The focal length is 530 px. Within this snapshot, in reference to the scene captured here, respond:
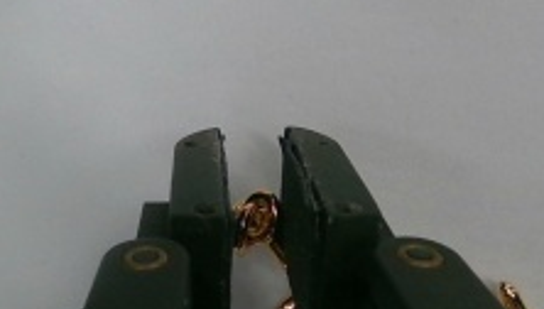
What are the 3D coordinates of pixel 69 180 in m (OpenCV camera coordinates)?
(-0.045, 0.006, 0.115)

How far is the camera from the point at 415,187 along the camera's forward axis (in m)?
0.115

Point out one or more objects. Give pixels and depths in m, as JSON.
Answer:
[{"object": "counter", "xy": [461, 13], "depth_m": 0.121}, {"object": "small gold screw", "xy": [260, 234], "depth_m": 0.096}]

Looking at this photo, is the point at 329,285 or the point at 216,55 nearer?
the point at 329,285

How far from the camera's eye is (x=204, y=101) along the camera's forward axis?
11.8cm

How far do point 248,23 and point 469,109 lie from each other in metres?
0.051

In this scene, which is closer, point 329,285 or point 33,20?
point 329,285

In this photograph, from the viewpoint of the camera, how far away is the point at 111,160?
0.379ft

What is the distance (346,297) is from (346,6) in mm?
72

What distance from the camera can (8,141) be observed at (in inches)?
4.55

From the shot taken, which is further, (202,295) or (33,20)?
(33,20)

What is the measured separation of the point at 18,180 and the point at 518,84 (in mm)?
111

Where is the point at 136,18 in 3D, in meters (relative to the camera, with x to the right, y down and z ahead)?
(-0.031, -0.031, 0.120)

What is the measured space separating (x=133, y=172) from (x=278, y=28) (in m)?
0.046

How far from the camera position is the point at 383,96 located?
0.118m

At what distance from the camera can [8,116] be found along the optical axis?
4.58 inches

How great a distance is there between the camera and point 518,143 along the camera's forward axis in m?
0.117

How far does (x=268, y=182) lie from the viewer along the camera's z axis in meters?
0.106
